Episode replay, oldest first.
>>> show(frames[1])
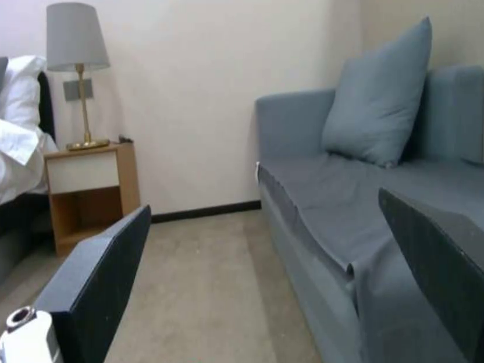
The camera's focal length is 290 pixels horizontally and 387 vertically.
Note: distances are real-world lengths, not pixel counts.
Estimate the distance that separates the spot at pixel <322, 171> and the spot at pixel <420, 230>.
115 centimeters

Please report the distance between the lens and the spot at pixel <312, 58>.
193 centimeters

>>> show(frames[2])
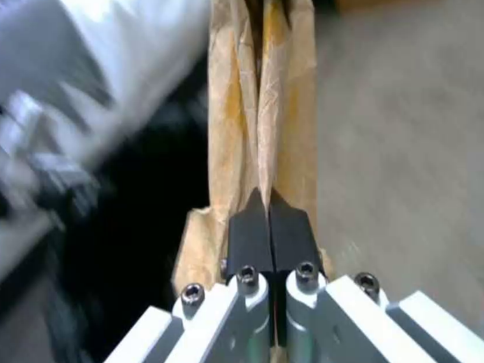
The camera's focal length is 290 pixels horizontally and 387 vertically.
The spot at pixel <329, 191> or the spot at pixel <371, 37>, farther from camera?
the spot at pixel <371, 37>

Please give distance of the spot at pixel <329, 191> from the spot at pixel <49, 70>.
64 centimeters

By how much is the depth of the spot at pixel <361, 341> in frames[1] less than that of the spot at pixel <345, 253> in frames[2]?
11 centimeters

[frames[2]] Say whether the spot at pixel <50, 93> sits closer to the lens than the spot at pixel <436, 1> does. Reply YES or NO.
YES

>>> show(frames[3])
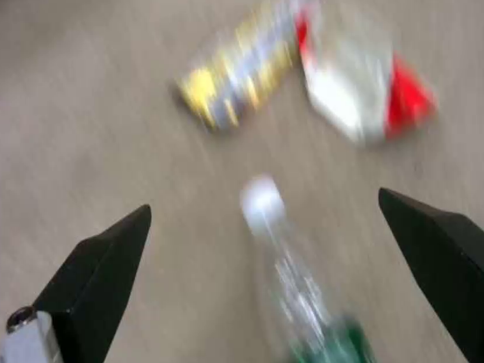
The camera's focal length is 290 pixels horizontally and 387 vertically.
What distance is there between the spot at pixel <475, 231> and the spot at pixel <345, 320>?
14 centimeters

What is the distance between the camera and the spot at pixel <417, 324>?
21 centimeters

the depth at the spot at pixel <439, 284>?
9 centimeters

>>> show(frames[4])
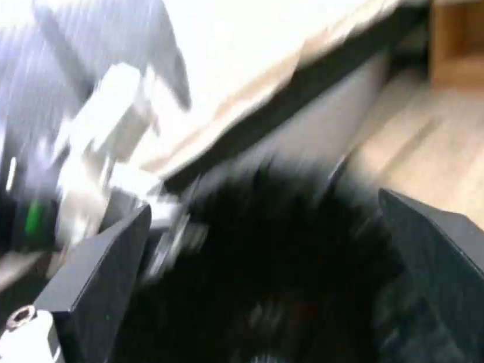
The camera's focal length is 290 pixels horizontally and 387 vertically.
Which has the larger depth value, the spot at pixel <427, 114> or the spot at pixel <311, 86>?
the spot at pixel <427, 114>

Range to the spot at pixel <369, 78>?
106 centimeters

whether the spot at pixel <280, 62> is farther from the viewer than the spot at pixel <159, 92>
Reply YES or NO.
YES

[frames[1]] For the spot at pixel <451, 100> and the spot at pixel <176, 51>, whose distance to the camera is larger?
the spot at pixel <176, 51>

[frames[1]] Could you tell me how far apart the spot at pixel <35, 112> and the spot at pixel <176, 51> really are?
87 centimeters

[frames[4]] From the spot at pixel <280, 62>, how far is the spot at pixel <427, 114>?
73 centimeters

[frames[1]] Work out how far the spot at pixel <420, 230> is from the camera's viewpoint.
10 centimeters

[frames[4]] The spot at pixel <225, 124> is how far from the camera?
64 centimeters

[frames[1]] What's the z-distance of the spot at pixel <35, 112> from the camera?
167 centimeters

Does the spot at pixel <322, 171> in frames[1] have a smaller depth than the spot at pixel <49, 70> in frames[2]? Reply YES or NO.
NO

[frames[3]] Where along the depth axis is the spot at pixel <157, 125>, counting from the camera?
27 centimeters

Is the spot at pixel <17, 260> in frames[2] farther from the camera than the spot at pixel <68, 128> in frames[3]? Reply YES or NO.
YES

